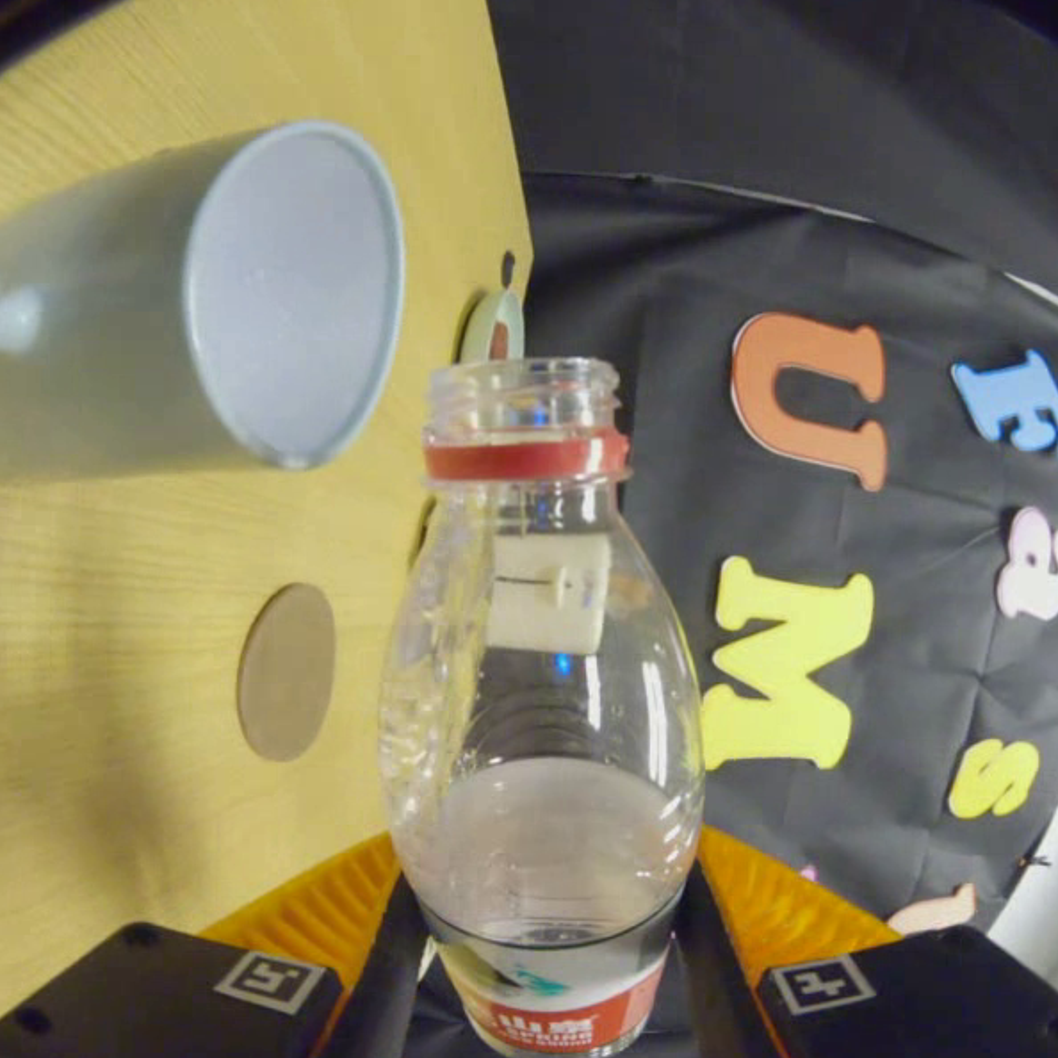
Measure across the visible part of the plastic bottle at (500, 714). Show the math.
True size ≈ 5.6 cm
Edges: (379, 723), (697, 702)
Apparent size = √((697 - 379)² + (723 - 702)²) = 319 px
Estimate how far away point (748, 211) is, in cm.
79.9
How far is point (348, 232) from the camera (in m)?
0.088
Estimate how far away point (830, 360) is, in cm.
83.5
